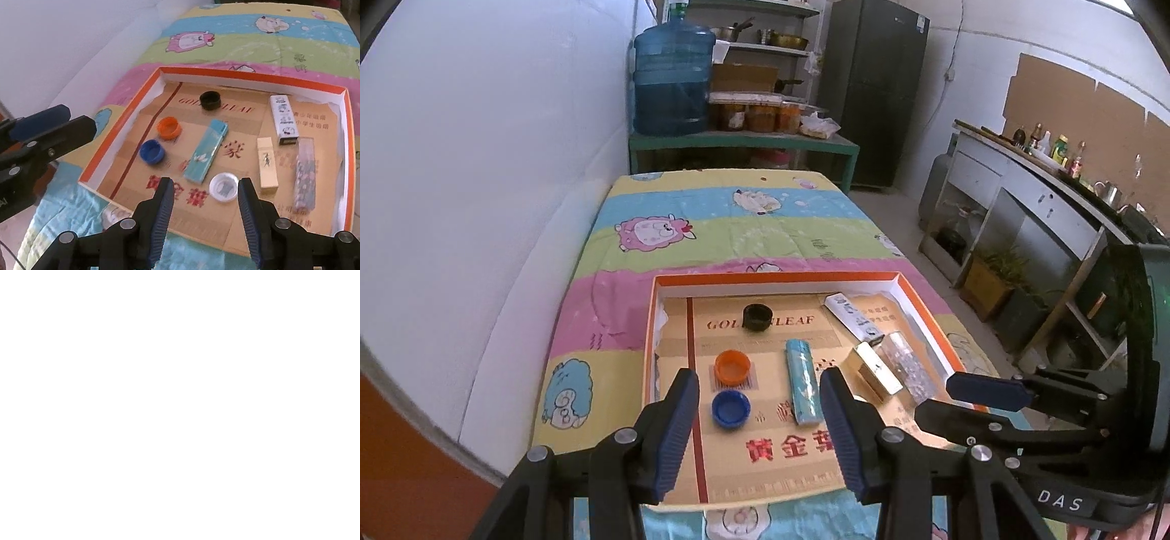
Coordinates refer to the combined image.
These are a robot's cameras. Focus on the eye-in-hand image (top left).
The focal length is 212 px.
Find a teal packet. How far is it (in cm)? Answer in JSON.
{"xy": [206, 156], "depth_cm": 23.8}
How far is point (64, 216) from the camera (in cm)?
22.9
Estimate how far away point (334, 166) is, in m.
0.209
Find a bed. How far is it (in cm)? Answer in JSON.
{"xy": [280, 38], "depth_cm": 40.7}
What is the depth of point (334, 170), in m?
0.206
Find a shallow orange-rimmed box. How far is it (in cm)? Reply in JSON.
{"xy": [350, 134], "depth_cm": 20.3}
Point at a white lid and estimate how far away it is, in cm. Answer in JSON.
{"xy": [224, 187], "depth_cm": 21.6}
